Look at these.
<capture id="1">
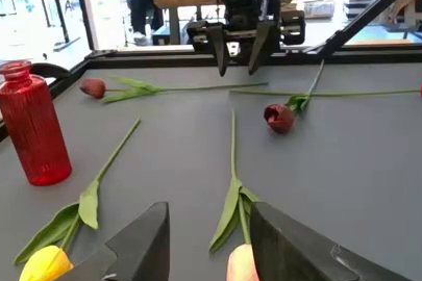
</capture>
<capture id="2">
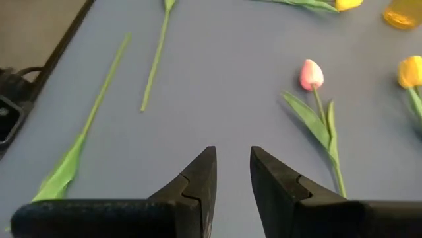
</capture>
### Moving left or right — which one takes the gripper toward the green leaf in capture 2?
right

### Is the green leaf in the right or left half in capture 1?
left

